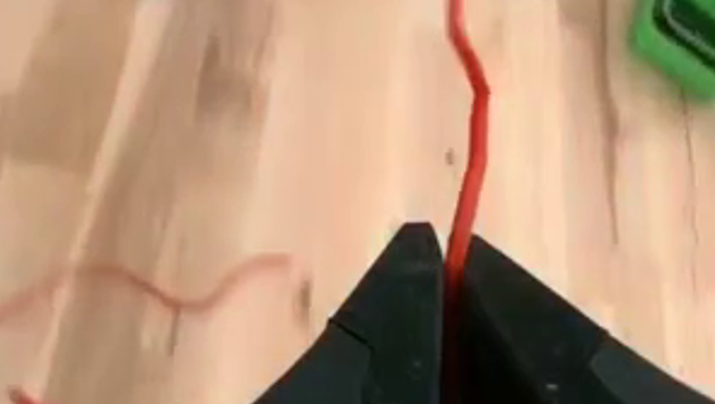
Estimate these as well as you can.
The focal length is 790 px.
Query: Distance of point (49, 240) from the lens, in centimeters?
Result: About 39.6cm
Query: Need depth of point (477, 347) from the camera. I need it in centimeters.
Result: About 8.4cm
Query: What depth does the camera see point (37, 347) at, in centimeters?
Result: About 37.9cm
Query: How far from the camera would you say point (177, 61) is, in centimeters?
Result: About 45.5cm
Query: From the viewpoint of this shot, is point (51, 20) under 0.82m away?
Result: Yes
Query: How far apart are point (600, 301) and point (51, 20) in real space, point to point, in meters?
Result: About 0.388m
